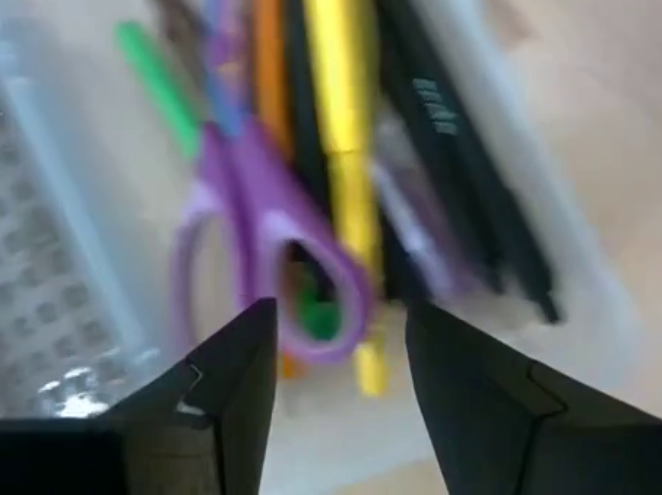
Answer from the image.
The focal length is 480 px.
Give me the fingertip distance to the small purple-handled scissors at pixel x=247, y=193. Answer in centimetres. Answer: 4.9 cm.
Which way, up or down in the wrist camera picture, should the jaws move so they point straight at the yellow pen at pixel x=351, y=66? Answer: Up.
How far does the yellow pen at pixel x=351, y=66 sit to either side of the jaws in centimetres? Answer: 0.4 cm to the right.
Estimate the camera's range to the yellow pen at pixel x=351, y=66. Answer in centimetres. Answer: 13.0 cm.
